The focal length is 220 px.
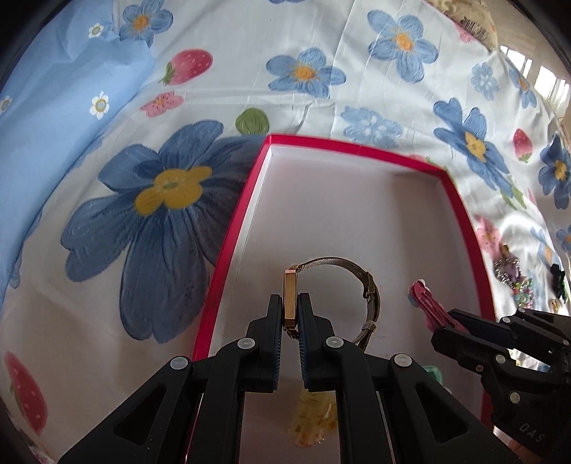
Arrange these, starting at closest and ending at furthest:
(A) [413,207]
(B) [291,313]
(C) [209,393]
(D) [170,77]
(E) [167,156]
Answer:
1. (C) [209,393]
2. (B) [291,313]
3. (A) [413,207]
4. (E) [167,156]
5. (D) [170,77]

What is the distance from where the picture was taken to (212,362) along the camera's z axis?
70 mm

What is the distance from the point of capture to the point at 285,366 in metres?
0.12

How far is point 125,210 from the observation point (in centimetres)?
17.4

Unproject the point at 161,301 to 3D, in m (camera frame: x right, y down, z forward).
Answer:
(-0.093, 0.042, 0.137)

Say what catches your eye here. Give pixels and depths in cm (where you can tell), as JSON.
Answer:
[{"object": "white bedsheet", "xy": [249, 43]}, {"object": "watch", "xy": [291, 296], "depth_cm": 11.5}, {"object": "red-rimmed box", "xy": [460, 211], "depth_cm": 17.6}]

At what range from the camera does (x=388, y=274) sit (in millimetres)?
162

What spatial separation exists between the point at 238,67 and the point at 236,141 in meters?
0.23

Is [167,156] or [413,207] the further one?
[167,156]

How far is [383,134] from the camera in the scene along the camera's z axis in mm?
306

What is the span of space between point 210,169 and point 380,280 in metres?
0.19

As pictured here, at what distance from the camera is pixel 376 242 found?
0.18m

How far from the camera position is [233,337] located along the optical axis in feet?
0.43

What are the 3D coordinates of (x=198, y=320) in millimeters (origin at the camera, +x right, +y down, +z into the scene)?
(-60, 51, 132)

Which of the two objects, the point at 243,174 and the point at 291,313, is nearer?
the point at 291,313

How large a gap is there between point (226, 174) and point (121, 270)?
0.13m

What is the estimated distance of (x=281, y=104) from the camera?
298 mm

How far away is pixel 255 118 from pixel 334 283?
26.1 centimetres
